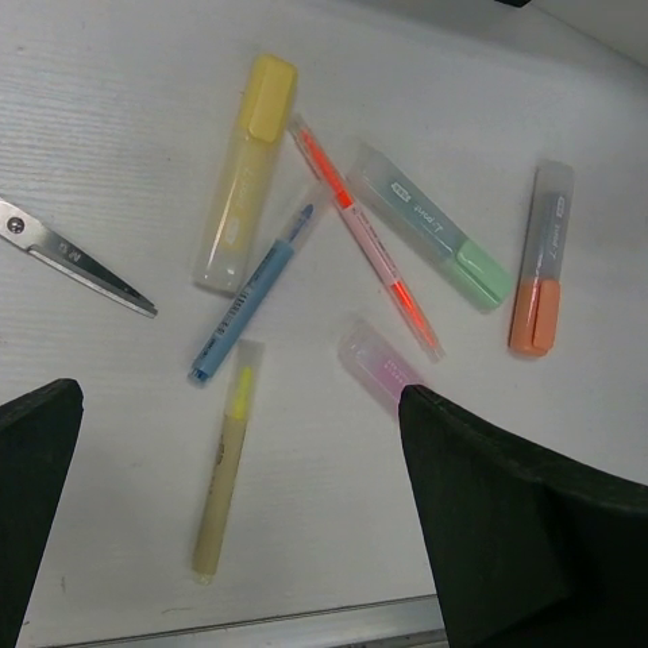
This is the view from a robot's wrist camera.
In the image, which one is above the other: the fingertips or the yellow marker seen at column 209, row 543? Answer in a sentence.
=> The fingertips appear above the yellow marker seen at column 209, row 543 in the image.
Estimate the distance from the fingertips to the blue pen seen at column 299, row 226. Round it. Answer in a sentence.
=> Right now, the blue pen seen at column 299, row 226 is 6 inches from the gripper tips.
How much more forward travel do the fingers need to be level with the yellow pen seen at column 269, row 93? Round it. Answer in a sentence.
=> Measured along the approach axis, the fingertips are short of the yellow pen seen at column 269, row 93 by 6 inches.
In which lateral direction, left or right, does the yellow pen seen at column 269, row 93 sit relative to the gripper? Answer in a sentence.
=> To reach the yellow pen seen at column 269, row 93, the hand has to go right.
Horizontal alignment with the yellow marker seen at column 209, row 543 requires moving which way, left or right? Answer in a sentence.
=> In this image, the yellow marker seen at column 209, row 543 sits on the gripper's left.
